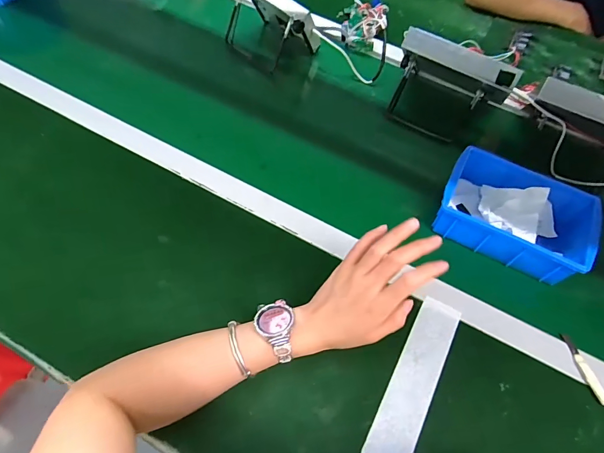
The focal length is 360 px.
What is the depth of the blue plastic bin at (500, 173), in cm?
51.7
